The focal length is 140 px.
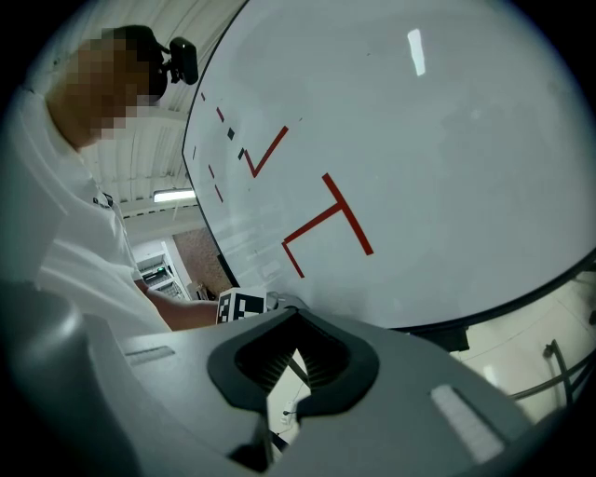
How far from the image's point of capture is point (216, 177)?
0.363m

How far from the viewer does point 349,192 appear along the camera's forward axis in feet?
0.546

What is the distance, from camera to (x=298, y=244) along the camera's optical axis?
0.250 metres

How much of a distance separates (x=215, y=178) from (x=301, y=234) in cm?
33.5

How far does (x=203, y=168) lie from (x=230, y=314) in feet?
1.592

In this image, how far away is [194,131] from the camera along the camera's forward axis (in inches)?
15.41

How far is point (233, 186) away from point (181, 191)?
6.942ft

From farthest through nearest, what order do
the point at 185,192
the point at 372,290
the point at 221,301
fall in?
the point at 185,192
the point at 221,301
the point at 372,290

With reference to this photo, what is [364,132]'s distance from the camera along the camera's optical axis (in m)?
0.129

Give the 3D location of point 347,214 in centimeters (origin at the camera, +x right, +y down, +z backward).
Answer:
(6.5, -3.1, -17.8)

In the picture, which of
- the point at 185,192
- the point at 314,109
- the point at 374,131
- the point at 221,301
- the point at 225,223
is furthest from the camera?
the point at 185,192

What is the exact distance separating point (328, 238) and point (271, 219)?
122 millimetres

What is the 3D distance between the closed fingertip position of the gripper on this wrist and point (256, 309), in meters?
0.130

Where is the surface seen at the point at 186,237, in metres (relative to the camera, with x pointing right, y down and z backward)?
(-4.508, -0.046, -4.794)

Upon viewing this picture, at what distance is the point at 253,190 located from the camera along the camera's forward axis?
0.276m

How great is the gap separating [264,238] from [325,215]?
158 millimetres

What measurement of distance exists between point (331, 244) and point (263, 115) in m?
0.254

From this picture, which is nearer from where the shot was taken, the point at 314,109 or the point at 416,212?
the point at 416,212

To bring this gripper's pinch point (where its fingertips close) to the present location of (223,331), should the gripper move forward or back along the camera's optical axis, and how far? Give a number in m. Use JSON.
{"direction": "back", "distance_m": 0.047}

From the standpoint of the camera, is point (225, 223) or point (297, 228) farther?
point (225, 223)

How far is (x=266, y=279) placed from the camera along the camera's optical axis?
36.4 cm

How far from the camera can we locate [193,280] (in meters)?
5.407

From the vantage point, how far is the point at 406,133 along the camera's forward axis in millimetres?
104

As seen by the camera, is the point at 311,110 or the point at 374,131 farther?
the point at 311,110

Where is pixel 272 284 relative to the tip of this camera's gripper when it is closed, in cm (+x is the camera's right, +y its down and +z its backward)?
(-6.2, 6.8, -24.7)

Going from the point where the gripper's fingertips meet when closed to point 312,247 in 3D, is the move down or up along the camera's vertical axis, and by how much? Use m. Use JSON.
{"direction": "up", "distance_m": 0.038}

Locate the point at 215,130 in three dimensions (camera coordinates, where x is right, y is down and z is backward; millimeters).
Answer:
(-230, -297, -300)
